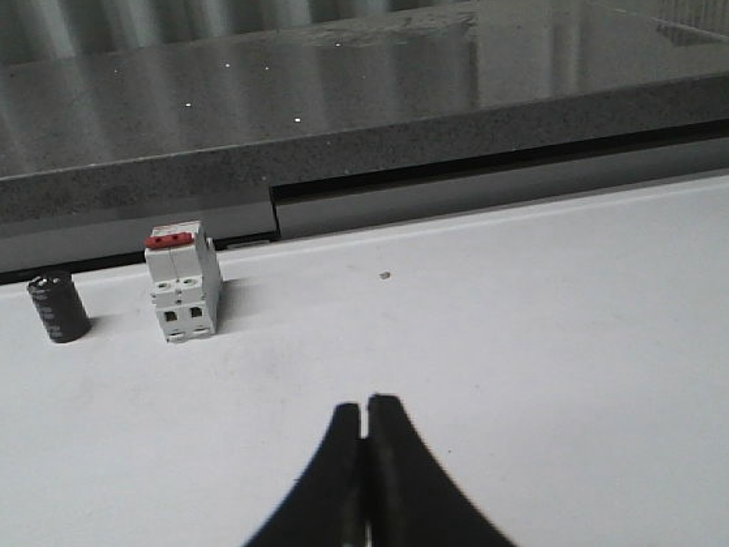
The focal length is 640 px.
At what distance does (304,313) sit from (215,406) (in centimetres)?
10.6

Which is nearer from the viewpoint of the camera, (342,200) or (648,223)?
(648,223)

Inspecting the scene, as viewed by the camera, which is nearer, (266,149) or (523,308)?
(523,308)

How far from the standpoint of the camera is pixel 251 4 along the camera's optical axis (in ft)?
3.324

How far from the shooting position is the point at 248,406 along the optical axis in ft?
1.286

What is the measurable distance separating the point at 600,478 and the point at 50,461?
0.987 feet

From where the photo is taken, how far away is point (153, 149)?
541 mm

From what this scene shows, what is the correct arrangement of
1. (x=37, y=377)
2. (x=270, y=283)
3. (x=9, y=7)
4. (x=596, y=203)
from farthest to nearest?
1. (x=9, y=7)
2. (x=596, y=203)
3. (x=270, y=283)
4. (x=37, y=377)

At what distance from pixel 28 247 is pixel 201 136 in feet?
0.589

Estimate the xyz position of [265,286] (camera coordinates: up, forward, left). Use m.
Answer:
(-0.011, 0.517, 0.080)

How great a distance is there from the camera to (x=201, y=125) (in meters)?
0.588

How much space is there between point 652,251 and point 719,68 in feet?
0.624

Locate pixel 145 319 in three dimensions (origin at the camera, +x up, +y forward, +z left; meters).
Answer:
(-0.035, 0.494, 0.168)

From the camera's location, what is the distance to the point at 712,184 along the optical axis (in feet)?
1.906

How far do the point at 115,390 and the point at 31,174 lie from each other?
21.0 centimetres

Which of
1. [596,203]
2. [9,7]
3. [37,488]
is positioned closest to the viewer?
[37,488]

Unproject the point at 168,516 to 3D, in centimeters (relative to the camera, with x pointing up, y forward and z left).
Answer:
(-12.3, 32.7, 9.9)

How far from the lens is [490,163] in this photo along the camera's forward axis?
59.5 cm

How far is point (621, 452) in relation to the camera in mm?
329

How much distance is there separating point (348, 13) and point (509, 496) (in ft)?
2.948

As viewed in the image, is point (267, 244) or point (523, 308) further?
point (267, 244)

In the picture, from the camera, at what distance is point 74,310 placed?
471mm

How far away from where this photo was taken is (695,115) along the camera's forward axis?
0.556m
